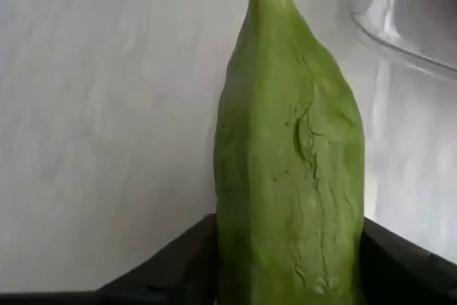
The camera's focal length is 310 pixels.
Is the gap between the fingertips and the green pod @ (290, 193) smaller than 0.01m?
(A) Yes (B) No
B
